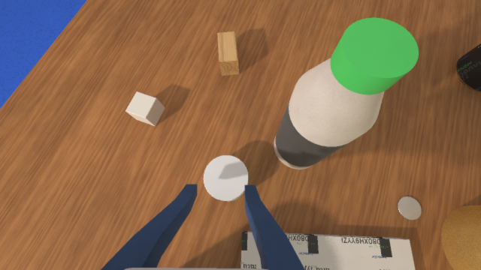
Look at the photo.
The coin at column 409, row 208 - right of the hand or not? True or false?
true

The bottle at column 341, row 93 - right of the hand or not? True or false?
true

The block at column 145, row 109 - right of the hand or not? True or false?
false

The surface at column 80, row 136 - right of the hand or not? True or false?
false

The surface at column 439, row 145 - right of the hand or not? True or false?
true

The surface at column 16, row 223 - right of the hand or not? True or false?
false

